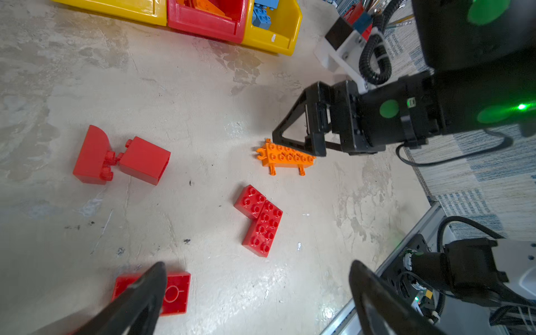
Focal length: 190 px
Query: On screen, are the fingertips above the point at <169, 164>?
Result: No.
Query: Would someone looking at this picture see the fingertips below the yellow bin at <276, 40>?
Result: Yes.
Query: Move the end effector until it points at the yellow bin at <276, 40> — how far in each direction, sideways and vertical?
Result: 0.043 meters right, 0.121 meters up.
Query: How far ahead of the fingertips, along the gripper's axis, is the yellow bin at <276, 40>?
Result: Roughly 0.361 meters.
